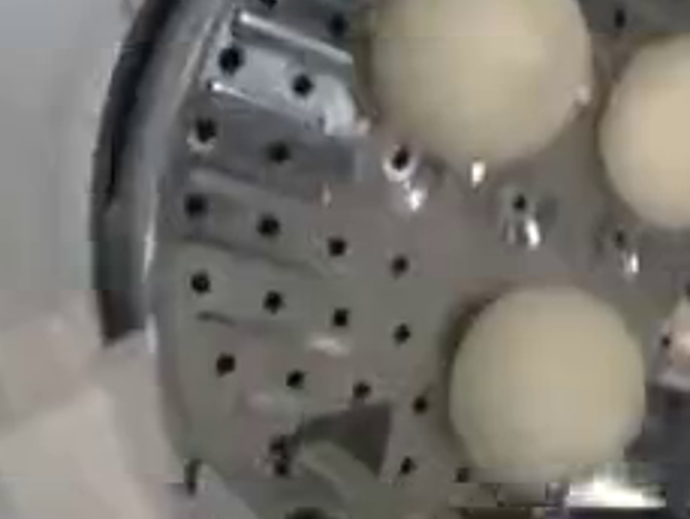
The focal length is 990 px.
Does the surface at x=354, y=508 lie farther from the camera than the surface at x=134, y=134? no
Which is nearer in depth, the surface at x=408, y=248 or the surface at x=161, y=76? the surface at x=161, y=76
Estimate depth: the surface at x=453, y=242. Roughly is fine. about 36 centimeters
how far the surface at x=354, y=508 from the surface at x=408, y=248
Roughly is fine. about 21 centimeters
